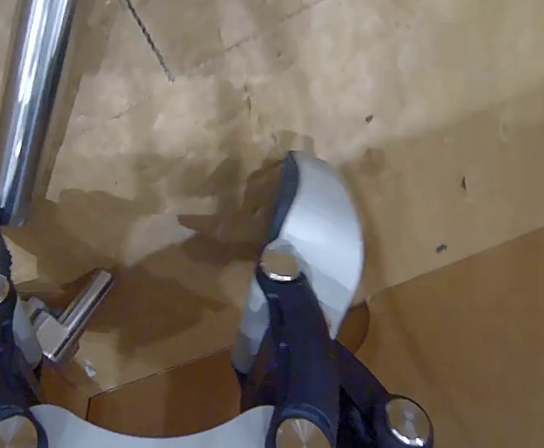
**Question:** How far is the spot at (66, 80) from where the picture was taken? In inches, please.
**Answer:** 3.7 inches

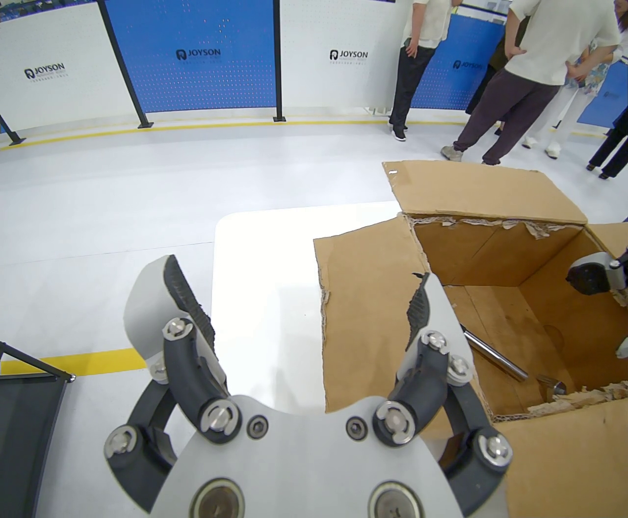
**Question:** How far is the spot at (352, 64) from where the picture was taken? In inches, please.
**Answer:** 95.6 inches

